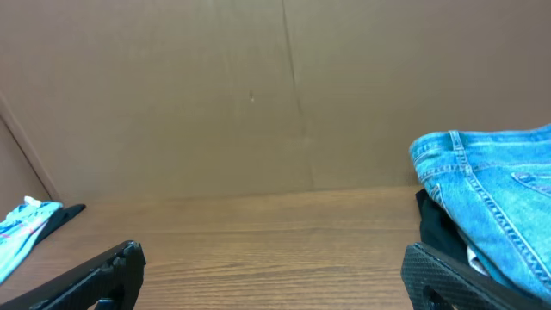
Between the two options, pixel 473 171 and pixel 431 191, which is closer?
pixel 473 171

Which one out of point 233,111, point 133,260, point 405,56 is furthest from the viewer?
point 233,111

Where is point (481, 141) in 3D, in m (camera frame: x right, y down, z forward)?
(0.311, -0.018, 0.412)

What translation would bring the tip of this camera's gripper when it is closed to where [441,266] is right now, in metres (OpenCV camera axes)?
(0.046, -0.004, -0.020)

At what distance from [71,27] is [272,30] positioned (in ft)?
1.60

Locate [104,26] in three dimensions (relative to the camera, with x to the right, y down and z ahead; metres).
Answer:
(-0.385, -0.291, 0.631)

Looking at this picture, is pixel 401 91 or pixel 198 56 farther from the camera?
pixel 198 56

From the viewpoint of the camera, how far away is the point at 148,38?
2.023ft

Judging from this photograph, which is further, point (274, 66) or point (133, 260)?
point (274, 66)

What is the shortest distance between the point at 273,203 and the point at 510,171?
424 millimetres

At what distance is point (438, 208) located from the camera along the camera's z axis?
1.275 ft

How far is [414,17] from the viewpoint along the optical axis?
487 millimetres

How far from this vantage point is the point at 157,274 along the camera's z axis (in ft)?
1.52

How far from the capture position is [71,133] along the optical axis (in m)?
0.77

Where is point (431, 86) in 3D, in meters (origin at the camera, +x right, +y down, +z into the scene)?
(0.298, -0.126, 0.520)

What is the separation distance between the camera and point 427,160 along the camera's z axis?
43.6 cm

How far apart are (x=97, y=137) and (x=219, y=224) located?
44.2cm

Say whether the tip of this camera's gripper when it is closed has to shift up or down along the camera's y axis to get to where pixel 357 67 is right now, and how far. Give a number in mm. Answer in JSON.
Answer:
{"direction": "up", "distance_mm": 201}

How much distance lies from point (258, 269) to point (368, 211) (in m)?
0.24

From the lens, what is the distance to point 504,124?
0.51 metres

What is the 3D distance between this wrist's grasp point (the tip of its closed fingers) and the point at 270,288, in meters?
0.33

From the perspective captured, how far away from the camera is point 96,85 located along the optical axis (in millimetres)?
694

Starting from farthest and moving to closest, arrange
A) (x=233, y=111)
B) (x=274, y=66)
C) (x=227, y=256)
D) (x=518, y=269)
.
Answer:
(x=233, y=111)
(x=274, y=66)
(x=227, y=256)
(x=518, y=269)

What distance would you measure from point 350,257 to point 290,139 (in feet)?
0.95

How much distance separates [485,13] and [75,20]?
83.7cm

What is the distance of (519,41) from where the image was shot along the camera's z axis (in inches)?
18.29

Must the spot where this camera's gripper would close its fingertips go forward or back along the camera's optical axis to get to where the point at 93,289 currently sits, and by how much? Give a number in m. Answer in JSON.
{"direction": "back", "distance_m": 0.025}
